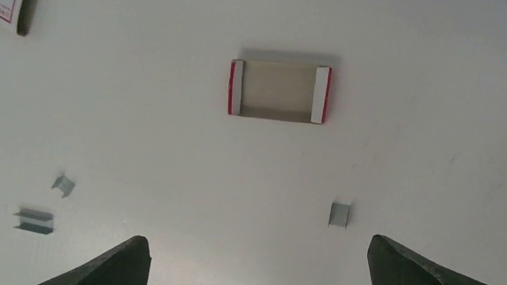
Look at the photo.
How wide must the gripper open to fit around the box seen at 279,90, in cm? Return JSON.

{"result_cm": 3.8}

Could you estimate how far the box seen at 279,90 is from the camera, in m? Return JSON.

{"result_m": 0.263}

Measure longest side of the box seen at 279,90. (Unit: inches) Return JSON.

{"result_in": 2.7}

